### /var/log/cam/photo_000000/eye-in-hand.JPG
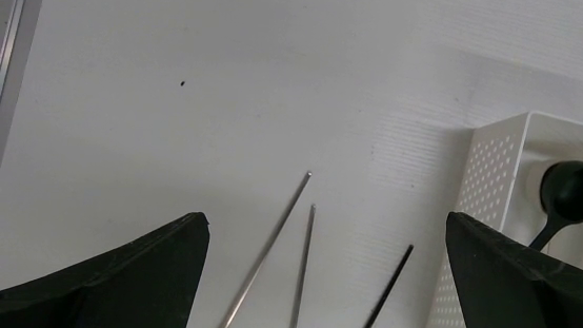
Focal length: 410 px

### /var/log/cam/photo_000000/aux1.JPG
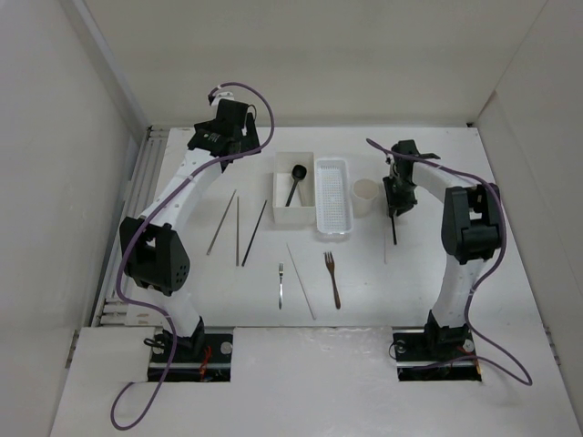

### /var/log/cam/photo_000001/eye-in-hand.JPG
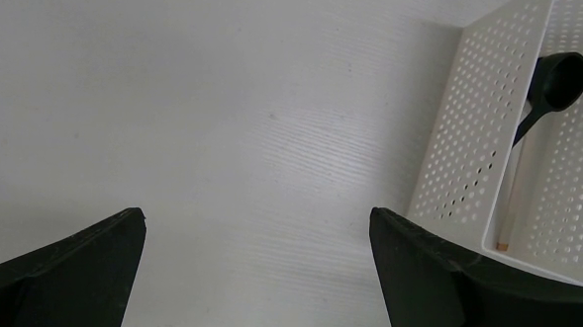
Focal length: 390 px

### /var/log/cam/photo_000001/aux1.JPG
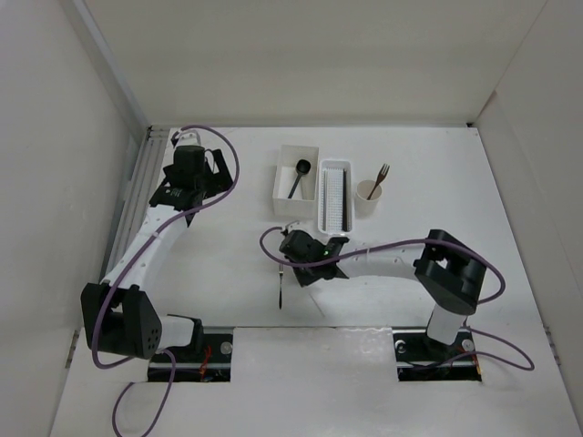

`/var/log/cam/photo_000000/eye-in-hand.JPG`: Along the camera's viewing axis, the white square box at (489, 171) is 29.7 cm out.
